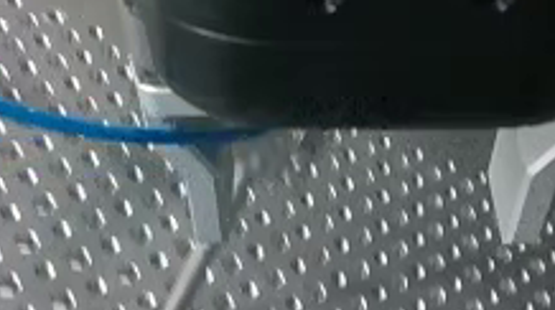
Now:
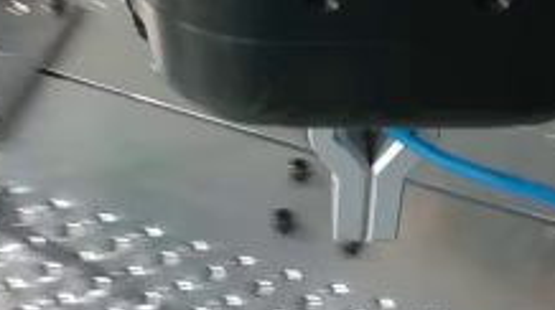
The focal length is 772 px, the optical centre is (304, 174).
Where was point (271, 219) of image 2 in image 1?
out of view
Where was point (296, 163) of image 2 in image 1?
out of view
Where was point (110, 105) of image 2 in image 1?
out of view
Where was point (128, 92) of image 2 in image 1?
out of view
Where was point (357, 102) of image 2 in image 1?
on the gripper
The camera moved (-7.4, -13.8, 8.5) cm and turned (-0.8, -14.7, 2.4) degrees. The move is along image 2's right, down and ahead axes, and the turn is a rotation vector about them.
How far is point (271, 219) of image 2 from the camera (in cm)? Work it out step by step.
Match in image 1: out of view, so can't triangulate
Estimated depth ≈ 33.5 cm
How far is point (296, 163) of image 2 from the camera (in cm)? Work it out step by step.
Match in image 1: out of view, so can't triangulate
Estimated depth ≈ 35.2 cm
